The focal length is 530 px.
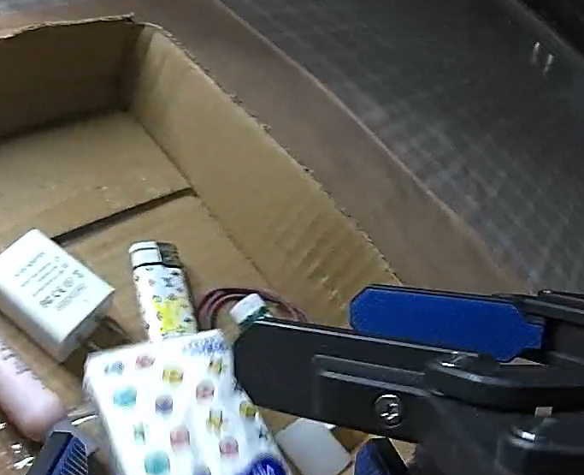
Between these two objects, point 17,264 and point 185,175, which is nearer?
point 17,264

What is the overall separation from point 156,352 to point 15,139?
0.17 m

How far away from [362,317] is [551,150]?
2.033ft

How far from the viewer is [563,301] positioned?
0.14 m

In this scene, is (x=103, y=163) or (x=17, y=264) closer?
(x=17, y=264)

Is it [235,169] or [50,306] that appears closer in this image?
[50,306]

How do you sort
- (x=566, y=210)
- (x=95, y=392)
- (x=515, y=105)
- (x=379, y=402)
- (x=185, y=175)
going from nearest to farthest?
(x=379, y=402) → (x=95, y=392) → (x=185, y=175) → (x=566, y=210) → (x=515, y=105)

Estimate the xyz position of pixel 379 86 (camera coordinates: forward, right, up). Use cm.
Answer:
(51.5, 9.1, 15.3)

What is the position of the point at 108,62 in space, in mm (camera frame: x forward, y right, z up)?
(291, -107, 108)

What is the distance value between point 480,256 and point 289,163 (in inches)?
8.39

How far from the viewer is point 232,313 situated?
252mm

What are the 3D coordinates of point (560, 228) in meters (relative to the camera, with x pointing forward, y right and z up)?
(0.527, 0.297, 0.017)

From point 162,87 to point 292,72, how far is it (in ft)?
0.59

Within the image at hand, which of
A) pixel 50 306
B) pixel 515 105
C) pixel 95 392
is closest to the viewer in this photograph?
pixel 95 392

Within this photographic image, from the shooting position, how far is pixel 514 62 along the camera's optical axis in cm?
88.0

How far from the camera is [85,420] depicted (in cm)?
17.9

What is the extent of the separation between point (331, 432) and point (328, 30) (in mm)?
457

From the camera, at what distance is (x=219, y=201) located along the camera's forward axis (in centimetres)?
29.4

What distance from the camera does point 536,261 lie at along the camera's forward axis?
45.4 centimetres

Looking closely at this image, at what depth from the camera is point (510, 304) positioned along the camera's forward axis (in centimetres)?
15.3

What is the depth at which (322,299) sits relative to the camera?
0.881 ft

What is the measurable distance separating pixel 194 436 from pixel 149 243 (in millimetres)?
113

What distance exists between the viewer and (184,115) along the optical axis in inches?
11.47
